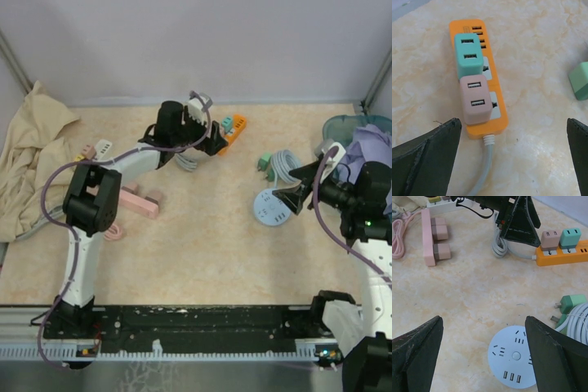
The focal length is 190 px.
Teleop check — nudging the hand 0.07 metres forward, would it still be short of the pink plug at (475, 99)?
No
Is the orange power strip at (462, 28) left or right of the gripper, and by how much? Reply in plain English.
Roughly 0.068 metres left.
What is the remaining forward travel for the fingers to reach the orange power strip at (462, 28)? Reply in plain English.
Roughly 0.149 metres.
